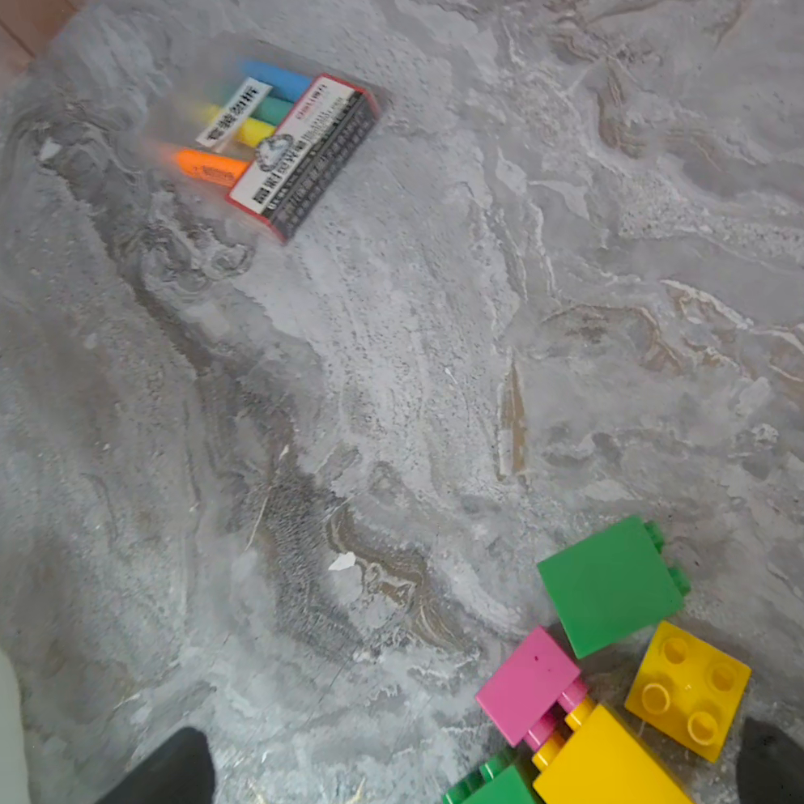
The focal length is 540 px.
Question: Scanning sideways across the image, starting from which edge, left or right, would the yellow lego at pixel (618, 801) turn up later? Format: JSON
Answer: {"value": "left"}

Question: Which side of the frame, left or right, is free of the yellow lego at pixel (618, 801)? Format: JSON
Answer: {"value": "left"}

